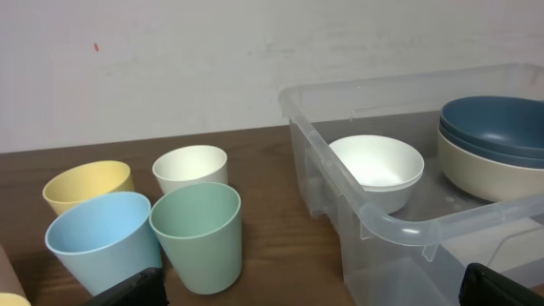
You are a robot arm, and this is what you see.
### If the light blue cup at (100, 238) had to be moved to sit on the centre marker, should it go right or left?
right

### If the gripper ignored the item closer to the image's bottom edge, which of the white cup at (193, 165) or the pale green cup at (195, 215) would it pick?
the white cup

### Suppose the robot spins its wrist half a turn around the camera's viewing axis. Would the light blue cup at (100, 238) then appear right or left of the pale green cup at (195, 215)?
right

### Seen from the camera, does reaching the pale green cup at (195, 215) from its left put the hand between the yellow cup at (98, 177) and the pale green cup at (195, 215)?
yes

